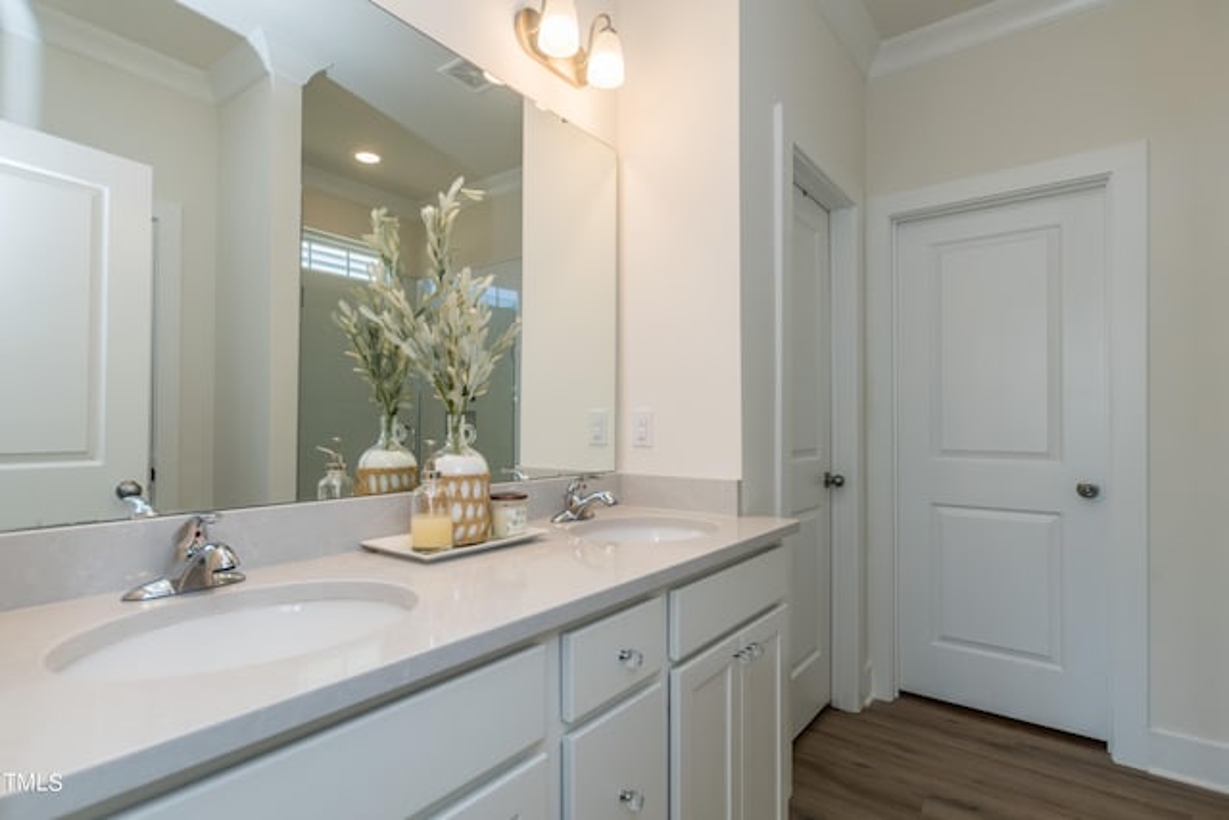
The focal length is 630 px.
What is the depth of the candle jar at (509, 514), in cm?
129.0
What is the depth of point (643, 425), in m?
1.869
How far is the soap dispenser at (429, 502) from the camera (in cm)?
114.5
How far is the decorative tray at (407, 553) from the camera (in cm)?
116.3
